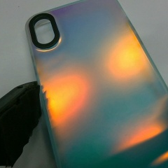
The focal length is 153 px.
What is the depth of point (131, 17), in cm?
12.7
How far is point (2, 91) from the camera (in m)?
0.102
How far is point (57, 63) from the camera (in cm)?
10.5
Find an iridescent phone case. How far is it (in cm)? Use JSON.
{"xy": [104, 94], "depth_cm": 8.9}
